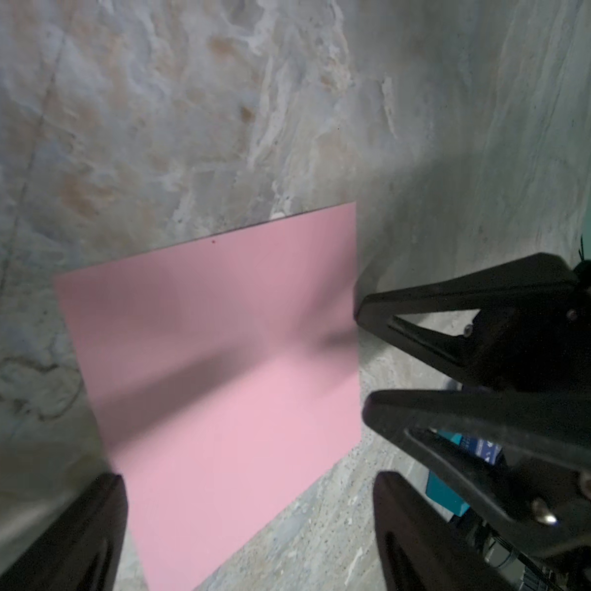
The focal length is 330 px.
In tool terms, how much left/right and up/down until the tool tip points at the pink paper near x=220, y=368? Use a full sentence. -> You point straight at the pink paper near x=220, y=368 after moving 0.9 cm left and 1.6 cm up.
